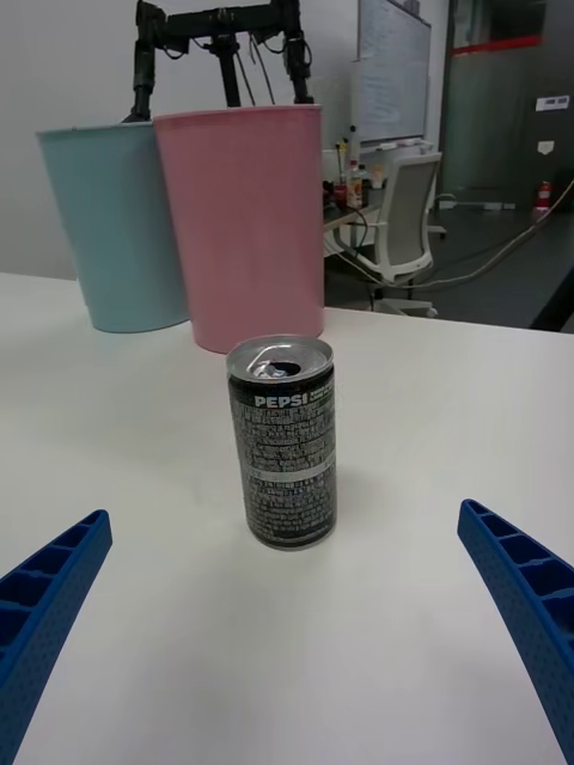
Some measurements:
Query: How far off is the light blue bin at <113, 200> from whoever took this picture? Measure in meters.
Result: 0.496 m.
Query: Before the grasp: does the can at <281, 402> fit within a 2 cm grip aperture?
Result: No.
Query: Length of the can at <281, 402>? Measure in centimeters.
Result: 11.2 cm.
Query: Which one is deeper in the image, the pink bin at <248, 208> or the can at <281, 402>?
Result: The pink bin.
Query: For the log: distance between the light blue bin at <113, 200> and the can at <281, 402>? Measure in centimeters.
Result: 39.6 cm.
